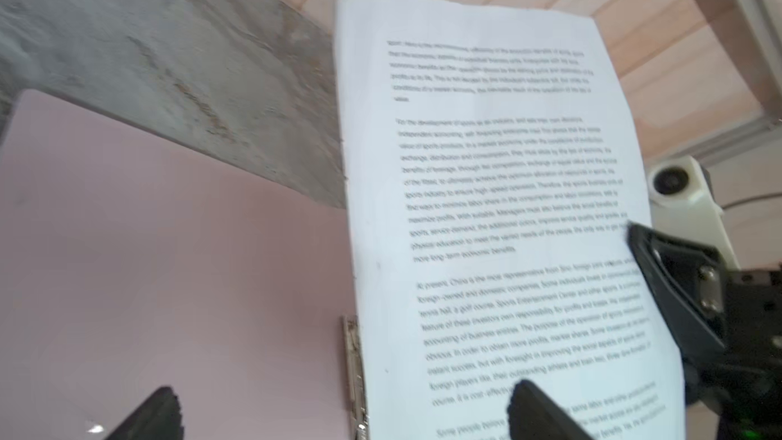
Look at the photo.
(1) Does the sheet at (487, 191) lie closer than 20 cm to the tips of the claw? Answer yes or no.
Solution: yes
